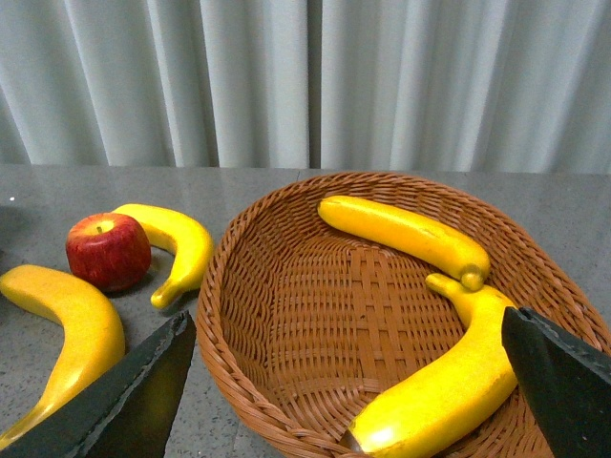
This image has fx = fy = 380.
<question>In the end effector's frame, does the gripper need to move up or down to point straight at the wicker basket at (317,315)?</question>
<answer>down</answer>
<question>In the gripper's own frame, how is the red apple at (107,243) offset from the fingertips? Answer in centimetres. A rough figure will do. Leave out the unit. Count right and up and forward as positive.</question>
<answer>-18, -11, +21</answer>
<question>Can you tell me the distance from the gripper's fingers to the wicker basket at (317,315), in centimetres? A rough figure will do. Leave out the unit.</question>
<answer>22</answer>
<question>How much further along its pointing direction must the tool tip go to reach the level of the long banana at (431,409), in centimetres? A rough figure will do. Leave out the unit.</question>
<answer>5</answer>
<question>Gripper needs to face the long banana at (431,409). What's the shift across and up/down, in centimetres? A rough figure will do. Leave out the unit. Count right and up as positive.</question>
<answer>+6, -11</answer>
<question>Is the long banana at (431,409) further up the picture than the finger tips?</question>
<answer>no</answer>
